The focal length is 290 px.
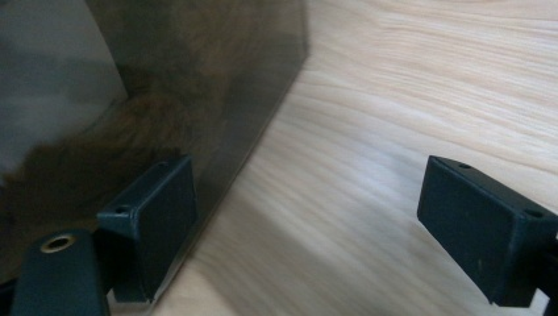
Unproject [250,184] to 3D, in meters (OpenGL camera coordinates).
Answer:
(-0.014, -0.014, -0.142)

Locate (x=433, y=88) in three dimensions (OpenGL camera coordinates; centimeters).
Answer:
(7.8, 3.4, -14.3)

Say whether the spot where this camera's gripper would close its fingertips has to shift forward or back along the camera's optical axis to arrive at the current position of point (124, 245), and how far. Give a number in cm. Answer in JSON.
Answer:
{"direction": "back", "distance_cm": 4.8}

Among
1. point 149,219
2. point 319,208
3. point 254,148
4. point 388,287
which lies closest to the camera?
point 149,219

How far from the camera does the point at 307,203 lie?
0.425ft

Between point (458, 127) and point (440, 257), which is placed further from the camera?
point (458, 127)

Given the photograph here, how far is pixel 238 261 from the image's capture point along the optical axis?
0.124m

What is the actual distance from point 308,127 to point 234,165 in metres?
0.044

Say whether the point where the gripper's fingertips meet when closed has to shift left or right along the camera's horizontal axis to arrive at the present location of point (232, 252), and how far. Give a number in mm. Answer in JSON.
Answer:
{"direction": "left", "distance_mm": 29}

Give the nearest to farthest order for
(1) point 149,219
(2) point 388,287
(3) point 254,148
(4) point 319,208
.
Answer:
(1) point 149,219 < (2) point 388,287 < (4) point 319,208 < (3) point 254,148

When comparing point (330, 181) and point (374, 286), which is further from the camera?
point (330, 181)

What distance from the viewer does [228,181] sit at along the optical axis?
0.147 metres

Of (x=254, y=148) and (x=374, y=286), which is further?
(x=254, y=148)

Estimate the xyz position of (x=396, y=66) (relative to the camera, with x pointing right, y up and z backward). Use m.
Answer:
(0.065, 0.050, -0.156)

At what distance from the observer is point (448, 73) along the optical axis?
0.145 m

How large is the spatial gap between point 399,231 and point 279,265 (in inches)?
1.99

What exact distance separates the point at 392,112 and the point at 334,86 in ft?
0.117

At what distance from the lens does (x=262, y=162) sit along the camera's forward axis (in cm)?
14.7

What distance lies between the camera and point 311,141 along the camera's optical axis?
0.146 m

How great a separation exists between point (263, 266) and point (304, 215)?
28mm

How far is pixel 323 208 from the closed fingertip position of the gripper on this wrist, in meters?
0.024

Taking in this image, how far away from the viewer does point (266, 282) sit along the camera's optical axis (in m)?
0.117

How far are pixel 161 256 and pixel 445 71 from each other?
0.153 metres

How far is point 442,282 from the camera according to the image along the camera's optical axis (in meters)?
0.102

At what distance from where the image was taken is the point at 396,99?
0.476ft

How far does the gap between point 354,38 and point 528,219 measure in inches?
5.64

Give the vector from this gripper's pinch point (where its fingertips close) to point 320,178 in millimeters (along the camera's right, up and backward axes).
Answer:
(11, -3, -22)
